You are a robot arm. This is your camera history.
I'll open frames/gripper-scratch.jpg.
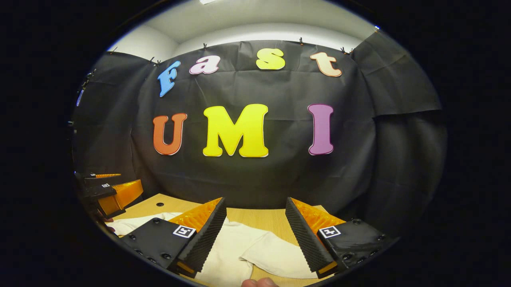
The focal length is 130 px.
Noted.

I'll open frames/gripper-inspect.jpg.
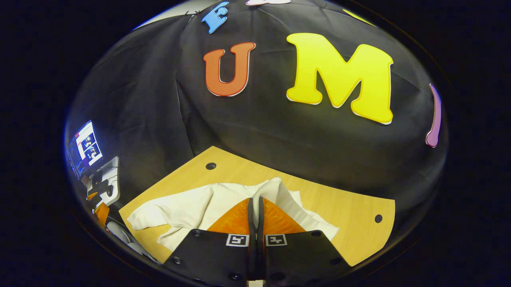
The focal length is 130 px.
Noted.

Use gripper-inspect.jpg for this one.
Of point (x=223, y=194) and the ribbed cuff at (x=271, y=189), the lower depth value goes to the ribbed cuff at (x=271, y=189).
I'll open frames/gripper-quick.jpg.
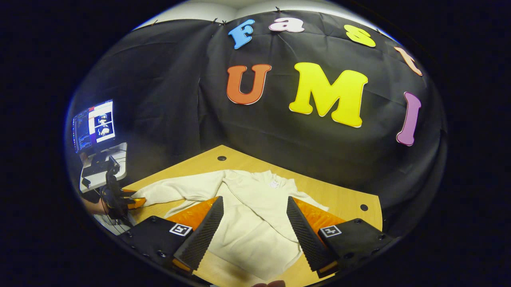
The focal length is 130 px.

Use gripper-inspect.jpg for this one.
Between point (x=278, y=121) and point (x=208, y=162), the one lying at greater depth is point (x=208, y=162).
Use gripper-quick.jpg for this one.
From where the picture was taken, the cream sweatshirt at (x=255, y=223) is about 332mm away.
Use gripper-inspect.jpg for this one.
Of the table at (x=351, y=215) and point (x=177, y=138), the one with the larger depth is point (x=177, y=138).
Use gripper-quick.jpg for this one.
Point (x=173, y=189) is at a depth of 432mm.
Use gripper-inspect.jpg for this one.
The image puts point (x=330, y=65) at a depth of 272mm.
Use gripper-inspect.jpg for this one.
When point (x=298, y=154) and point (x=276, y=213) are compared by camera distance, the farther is point (x=298, y=154).
